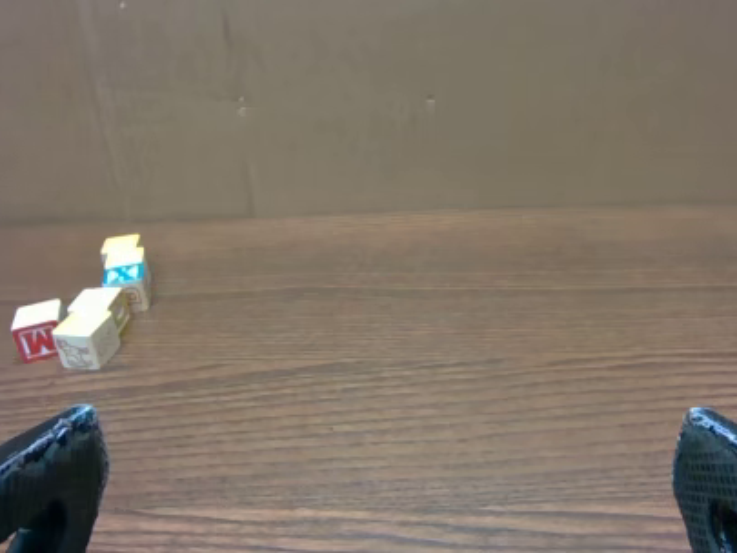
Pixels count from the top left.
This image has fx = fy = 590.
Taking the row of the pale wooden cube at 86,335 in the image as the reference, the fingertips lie below it.
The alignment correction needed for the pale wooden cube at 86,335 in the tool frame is 21 centimeters left and 17 centimeters down.
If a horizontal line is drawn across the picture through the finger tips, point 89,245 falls above it.
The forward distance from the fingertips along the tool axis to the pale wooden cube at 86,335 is 26 centimeters.
